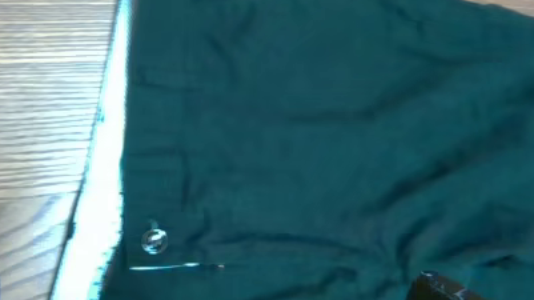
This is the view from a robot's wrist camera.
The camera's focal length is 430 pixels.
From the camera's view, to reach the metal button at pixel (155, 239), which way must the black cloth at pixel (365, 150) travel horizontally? Left
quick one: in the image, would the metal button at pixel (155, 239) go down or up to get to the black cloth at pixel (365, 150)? Up
